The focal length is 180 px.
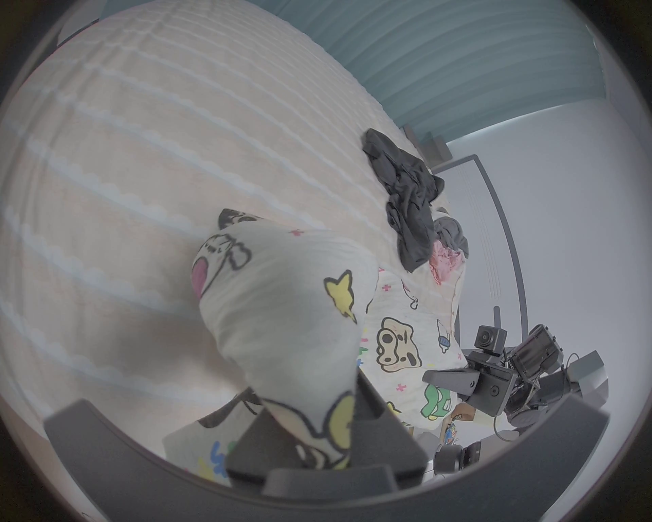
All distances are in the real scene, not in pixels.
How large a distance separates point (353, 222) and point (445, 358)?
270 mm

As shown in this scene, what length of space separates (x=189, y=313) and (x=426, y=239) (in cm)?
49.6

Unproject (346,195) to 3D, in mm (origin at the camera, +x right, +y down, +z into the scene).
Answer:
(43, -131, 342)

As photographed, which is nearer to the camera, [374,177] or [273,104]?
[273,104]

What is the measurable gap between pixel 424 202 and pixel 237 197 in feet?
1.642

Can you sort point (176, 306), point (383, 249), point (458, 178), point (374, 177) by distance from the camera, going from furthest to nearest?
1. point (458, 178)
2. point (374, 177)
3. point (383, 249)
4. point (176, 306)

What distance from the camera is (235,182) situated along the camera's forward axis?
189 millimetres

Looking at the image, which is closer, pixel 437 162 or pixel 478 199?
pixel 478 199

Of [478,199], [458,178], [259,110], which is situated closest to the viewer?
[259,110]

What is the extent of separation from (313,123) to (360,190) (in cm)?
18.6

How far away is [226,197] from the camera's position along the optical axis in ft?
0.589

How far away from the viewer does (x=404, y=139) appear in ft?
3.058

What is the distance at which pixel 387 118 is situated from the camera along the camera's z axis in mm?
824

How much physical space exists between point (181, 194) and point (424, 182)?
22.21 inches

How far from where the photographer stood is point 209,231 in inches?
6.35

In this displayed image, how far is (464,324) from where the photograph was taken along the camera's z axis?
2.856ft

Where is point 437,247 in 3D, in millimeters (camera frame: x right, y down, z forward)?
(459, -54, 646)

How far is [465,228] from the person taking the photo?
1.027m

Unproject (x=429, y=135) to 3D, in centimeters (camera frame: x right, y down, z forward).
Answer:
(99.2, -120.6, 130.7)

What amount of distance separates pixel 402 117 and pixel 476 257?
1277 mm

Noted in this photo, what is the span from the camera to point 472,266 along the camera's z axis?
0.936m

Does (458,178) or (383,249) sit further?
(458,178)

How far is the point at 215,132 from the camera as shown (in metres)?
0.175
